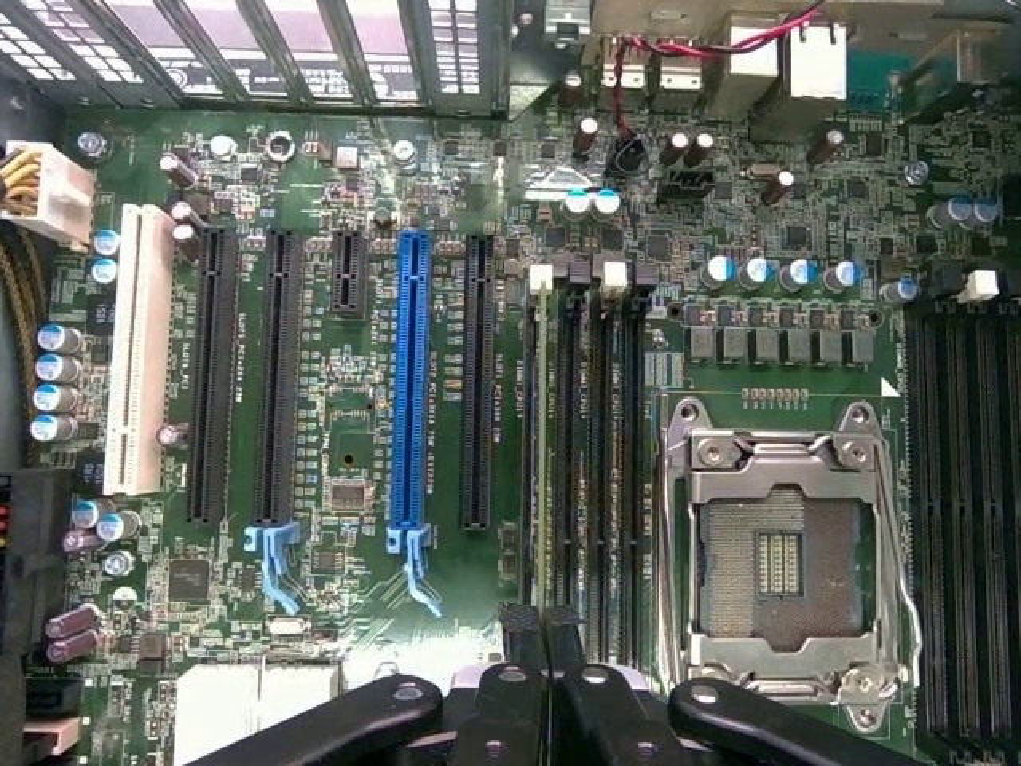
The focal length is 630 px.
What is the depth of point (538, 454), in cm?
19.8
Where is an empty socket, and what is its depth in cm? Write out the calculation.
Pixel: (780, 551)
Edge pixels: (663, 556), (904, 565)
Apparent size = √((904 - 663)² + (565 - 556)²) = 241 px
Physical size ≈ 7.7 cm
Distance from the camera = focal length × physical size / apparent size = 630 × 7.7 / 241 = 20.1 cm
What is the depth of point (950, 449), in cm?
20.2
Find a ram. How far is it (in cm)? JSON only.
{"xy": [543, 434], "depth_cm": 19.8}
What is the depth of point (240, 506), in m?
0.20
